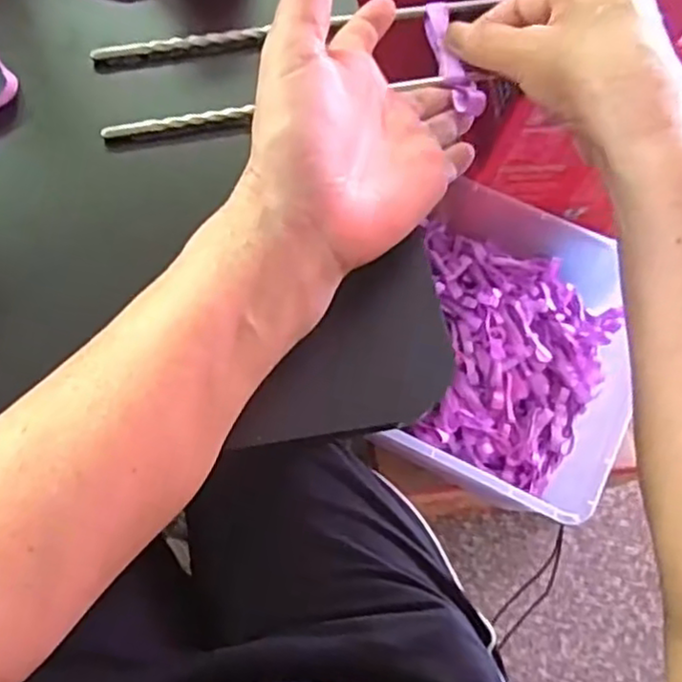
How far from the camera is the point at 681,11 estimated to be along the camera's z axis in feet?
1.863

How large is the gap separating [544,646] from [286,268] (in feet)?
3.066

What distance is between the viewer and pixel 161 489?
25.1cm

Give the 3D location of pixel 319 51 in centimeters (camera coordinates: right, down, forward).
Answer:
(-1.1, -10.8, 26.4)

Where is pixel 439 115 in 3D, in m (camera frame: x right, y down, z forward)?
(0.046, -0.113, 0.363)

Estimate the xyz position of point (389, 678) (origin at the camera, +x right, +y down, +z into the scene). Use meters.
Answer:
(0.028, 0.231, 0.461)

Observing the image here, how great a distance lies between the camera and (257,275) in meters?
0.258

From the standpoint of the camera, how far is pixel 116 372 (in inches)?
9.52

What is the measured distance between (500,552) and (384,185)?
886 mm

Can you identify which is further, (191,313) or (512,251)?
(512,251)

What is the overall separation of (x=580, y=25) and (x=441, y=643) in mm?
373

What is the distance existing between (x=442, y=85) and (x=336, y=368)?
0.159 m

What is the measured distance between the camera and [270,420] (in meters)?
0.310

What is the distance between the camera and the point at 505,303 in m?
0.770

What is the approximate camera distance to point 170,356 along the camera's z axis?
242 millimetres

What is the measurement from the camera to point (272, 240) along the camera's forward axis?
0.844 feet

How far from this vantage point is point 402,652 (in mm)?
465

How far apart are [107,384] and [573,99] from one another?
9.09 inches

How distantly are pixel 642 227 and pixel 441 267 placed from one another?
18.37 inches
